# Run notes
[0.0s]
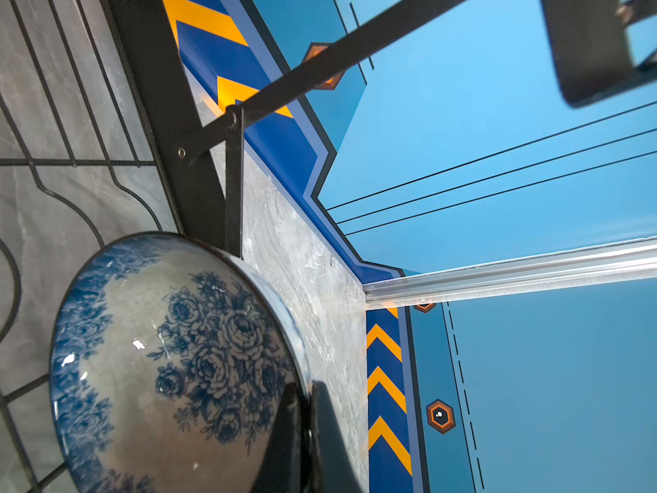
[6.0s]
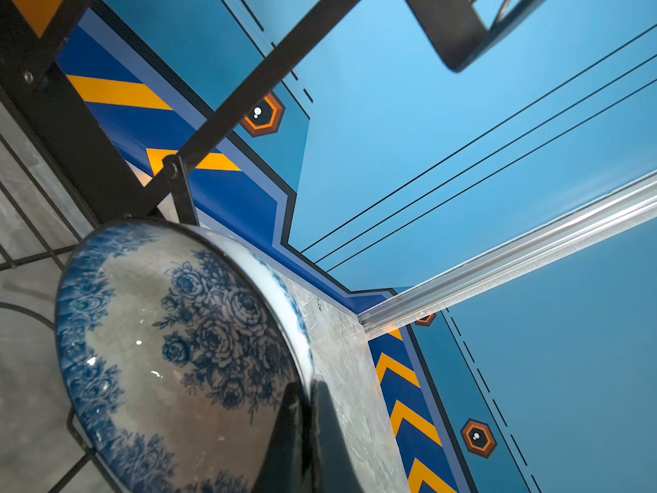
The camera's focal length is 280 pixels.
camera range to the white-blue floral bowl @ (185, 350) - 13 cm
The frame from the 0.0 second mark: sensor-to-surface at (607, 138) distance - 34 cm
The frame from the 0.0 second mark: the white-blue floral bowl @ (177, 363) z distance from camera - 13 cm
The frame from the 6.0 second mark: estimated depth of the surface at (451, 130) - 32 cm
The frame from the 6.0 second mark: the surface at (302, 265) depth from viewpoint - 44 cm
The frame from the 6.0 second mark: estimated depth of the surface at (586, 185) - 45 cm
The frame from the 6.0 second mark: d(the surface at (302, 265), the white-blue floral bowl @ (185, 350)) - 31 cm
